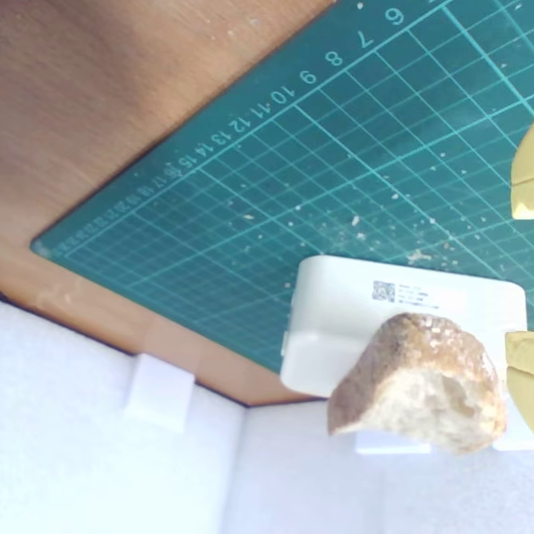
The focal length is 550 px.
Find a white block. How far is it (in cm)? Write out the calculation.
Position in the image: (162, 383)
Edges: (153, 422), (166, 362)
Size in pixels = √((166 − 153)² + (422 − 362)²) = 61 px
Actual size ≈ 6.7 cm
Depth = focal length × actual size ÷ size in pixels = 550 × 6.7 ÷ 61 = 60.4 cm
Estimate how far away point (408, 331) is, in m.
0.27
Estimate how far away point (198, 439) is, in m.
0.64
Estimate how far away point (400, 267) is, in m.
0.35
